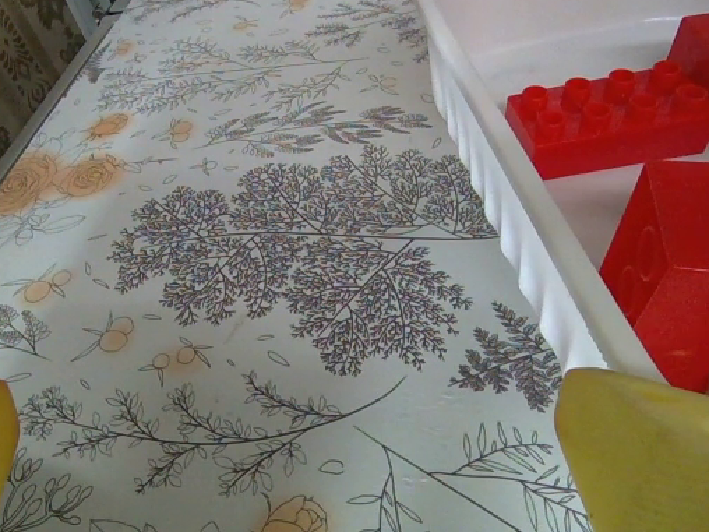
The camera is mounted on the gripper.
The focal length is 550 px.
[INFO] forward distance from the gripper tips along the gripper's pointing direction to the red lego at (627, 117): 12.0 centimeters
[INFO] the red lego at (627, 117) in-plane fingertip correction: 12.6 centimeters to the right and 1.4 centimeters up
